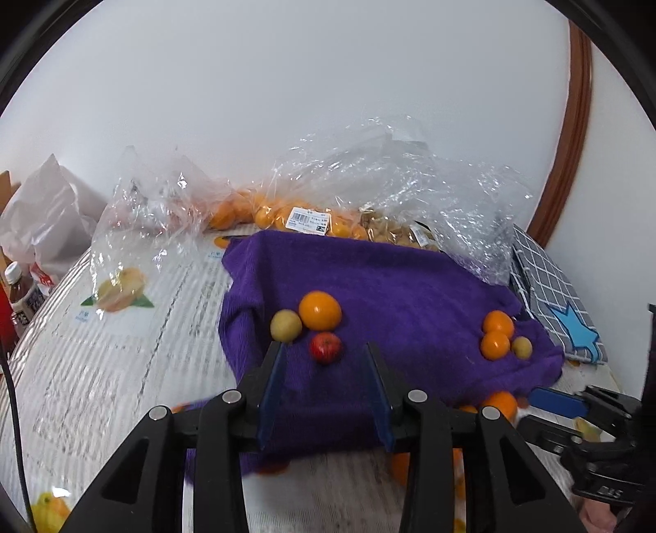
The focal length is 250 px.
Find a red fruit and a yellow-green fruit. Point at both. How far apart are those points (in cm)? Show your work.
Red fruit: at (324, 345), depth ≈ 17.7 cm
Yellow-green fruit: at (285, 322), depth ≈ 18.5 cm
Offset across the image ≈ 3.2 cm
Depth offset = 18.5 - 17.7 = 0.8 cm
Straight-line distance = sqrt(offset across the image^2 + depth offset^2) = sqrt(3.2^2 + 0.8^2) = 3.3 cm
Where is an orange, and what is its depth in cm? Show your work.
Pixel: (320, 311)
Edge pixels: (298, 308), (341, 313)
Size in pixels = sqrt((341 - 298)^2 + (313 - 308)^2) = 43 px
True size ≈ 3.5 cm
Depth = focal length * true size / size in pixels = 250 * 3.5 / 43 = 20.3 cm
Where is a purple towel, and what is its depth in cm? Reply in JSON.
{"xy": [408, 300], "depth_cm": 27.4}
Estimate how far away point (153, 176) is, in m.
0.241
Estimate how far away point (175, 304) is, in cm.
20.2
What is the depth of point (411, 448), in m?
0.061
